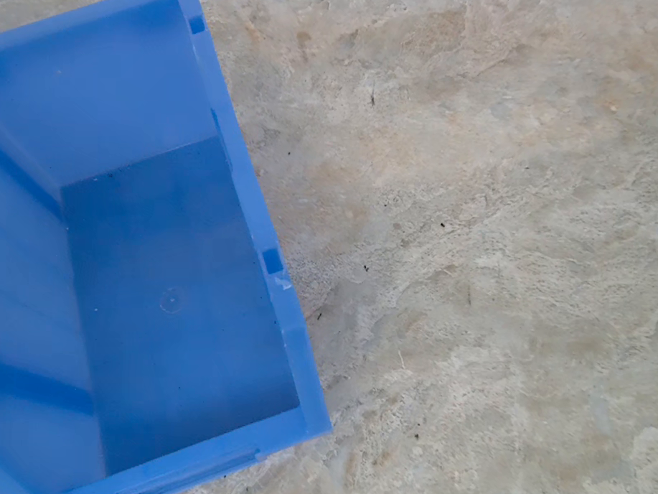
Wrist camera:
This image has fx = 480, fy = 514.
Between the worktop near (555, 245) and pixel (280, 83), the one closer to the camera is the worktop near (555, 245).
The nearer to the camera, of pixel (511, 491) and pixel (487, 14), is pixel (511, 491).
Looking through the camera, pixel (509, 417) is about 0.29 m away.
